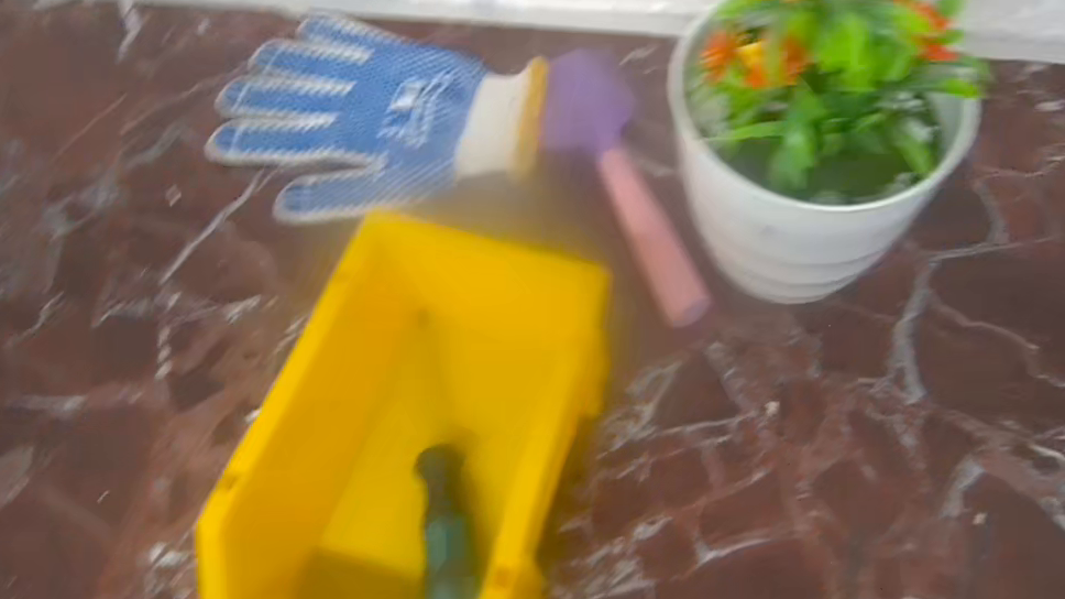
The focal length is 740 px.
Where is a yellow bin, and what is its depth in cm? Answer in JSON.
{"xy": [452, 345], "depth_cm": 40.2}
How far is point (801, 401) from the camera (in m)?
0.38
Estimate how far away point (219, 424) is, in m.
0.39
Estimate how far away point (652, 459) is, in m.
0.36
